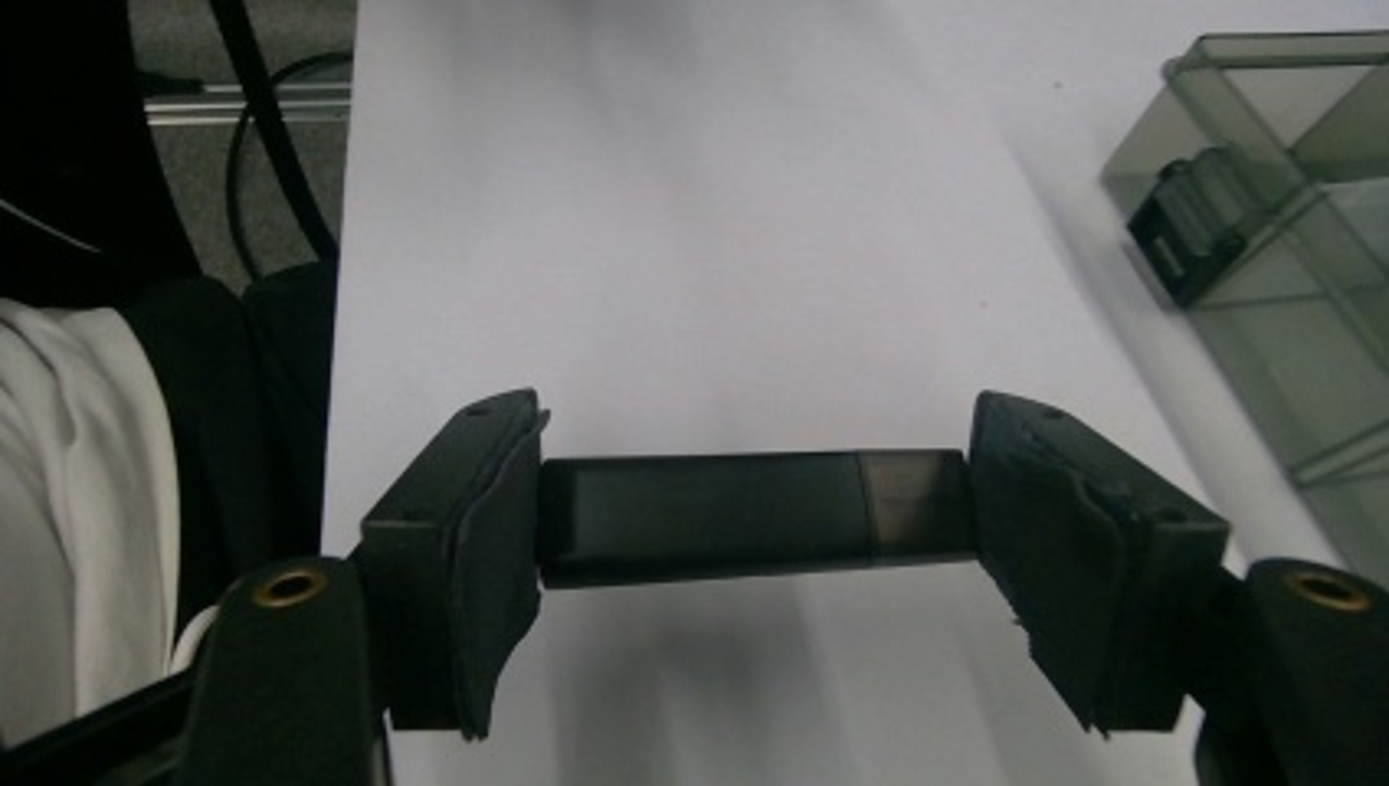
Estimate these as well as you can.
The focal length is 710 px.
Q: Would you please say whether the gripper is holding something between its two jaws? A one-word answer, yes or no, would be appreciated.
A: Yes
Q: wondering how long the black bar located at (745,519) is
Round it.
A: 5 centimeters
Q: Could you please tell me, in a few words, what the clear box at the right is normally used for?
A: Holding or storing things
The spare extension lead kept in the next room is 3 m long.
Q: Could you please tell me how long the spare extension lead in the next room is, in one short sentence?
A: The spare extension lead is 3 m long.
Q: Determine whether the black bar located at (745,519) is wider than 3 centimeters. True or false?
A: false
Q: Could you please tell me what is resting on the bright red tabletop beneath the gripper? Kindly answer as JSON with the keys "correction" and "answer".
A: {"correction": "The tabletop is white, not bright red.", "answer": "A see-through box rests on it at the right."}
